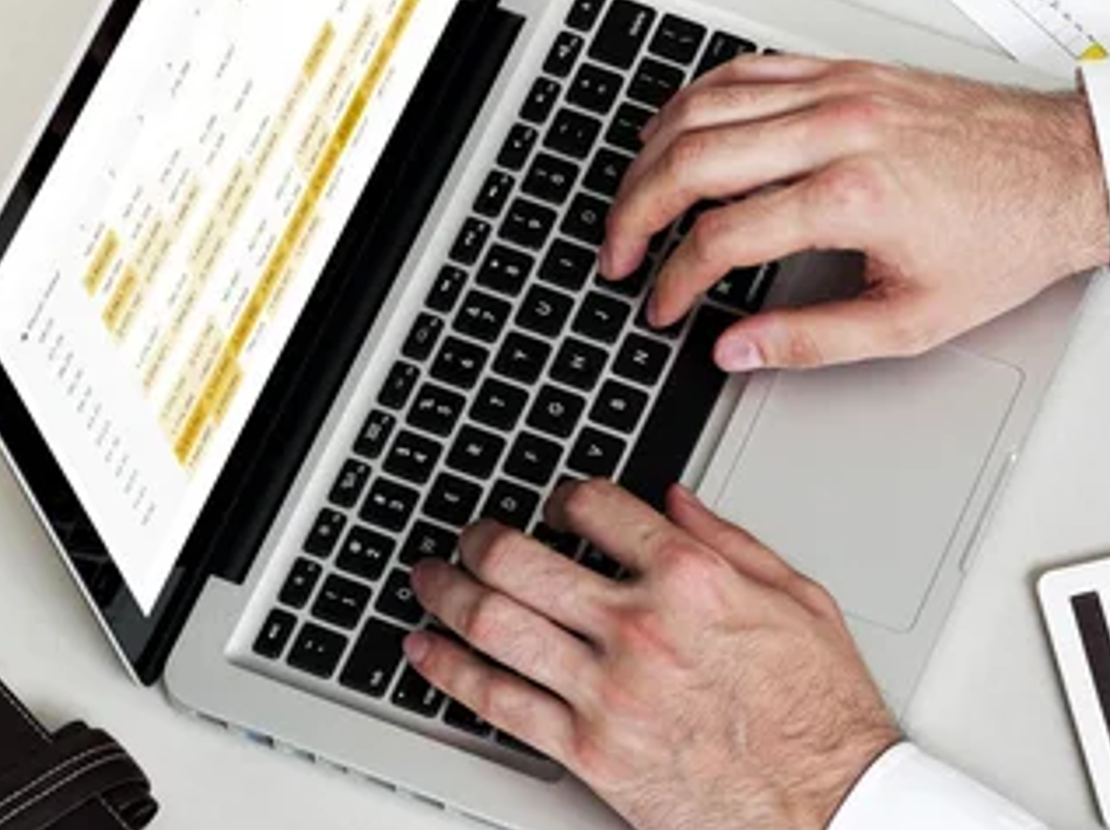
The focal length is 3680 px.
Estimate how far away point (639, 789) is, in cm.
125.4
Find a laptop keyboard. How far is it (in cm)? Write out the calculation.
Location: (519, 365)
Edges: (351, 695), (688, 22)
Size in the image = √((688 - 351)² + (695 - 22)²) = 753 px
Actual size ≈ 27.0 cm
Depth = focal length · actual size / size in the image = 3680 · 27.0 / 753 = 132.0 cm
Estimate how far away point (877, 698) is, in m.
1.27
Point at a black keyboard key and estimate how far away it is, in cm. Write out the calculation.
Location: (677, 411)
Edges: (642, 499), (719, 309)
Size in the image = √((719 - 642)² + (499 - 309)²) = 205 px
Actual size ≈ 7.3 cm
Depth = focal length · actual size / size in the image = 3680 · 7.3 / 205 = 131.0 cm
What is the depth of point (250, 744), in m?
1.29
